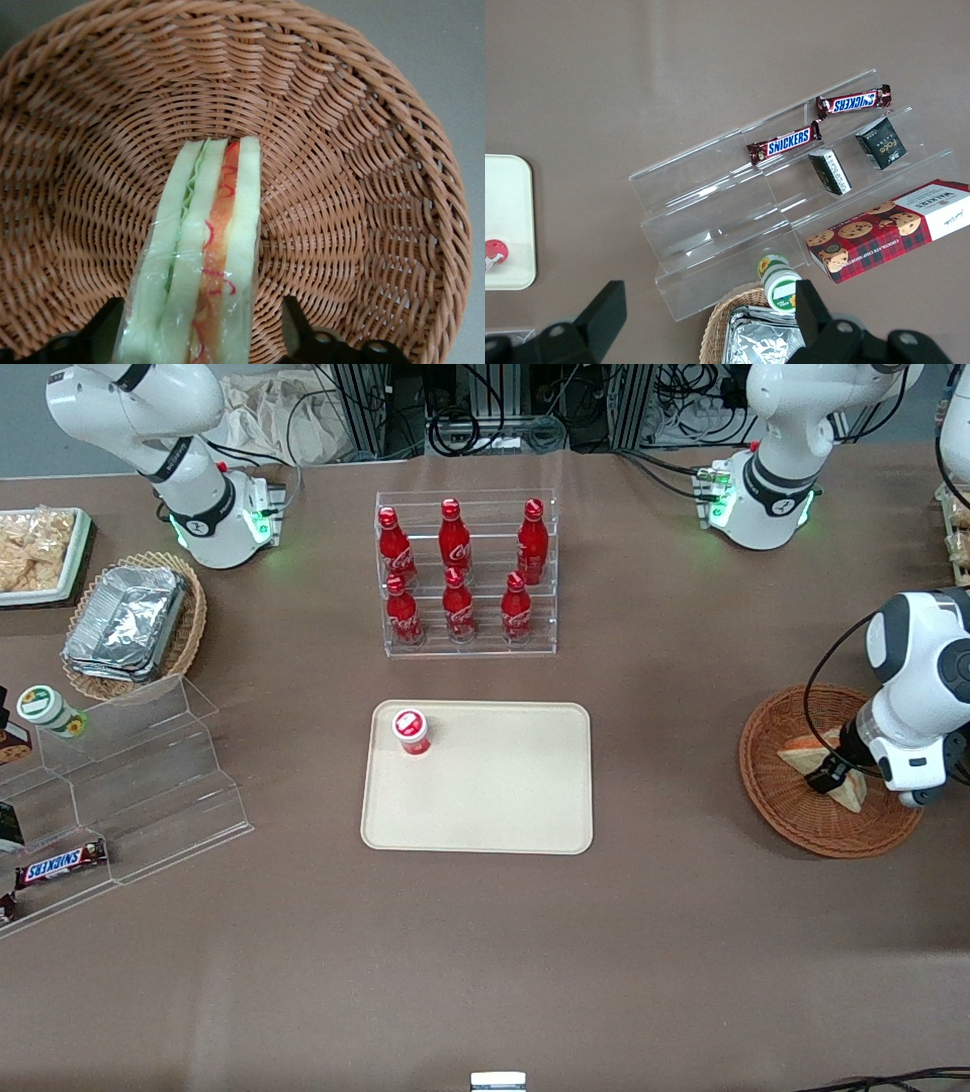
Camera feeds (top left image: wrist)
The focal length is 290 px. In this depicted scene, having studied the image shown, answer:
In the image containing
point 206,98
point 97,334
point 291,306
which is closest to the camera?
point 97,334

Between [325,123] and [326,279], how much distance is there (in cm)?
10.4

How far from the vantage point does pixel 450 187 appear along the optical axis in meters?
0.148

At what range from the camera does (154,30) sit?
0.150 meters

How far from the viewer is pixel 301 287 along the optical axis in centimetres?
20.0

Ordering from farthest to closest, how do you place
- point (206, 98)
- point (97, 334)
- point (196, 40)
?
point (206, 98), point (196, 40), point (97, 334)

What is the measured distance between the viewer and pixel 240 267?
0.127m

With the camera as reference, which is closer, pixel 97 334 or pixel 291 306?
pixel 97 334

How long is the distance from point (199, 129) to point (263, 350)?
0.532ft

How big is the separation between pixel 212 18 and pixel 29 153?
0.433ft

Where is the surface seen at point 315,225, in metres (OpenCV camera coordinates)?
(0.047, 0.026, 0.194)

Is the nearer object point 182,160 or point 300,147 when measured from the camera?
point 182,160

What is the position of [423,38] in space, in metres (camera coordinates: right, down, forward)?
(0.119, -0.097, 0.193)

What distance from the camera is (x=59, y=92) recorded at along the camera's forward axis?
162mm

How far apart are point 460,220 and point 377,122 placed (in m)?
0.067

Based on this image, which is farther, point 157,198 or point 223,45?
point 157,198

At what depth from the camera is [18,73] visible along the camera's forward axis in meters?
0.144

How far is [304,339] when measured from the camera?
10.3 cm

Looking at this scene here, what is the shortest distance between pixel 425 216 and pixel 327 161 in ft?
0.206

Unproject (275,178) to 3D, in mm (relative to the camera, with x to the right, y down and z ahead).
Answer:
(20, -5, 192)

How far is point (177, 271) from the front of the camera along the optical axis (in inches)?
4.92

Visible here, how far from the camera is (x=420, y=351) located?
162 mm

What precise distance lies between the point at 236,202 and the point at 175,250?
0.037 metres
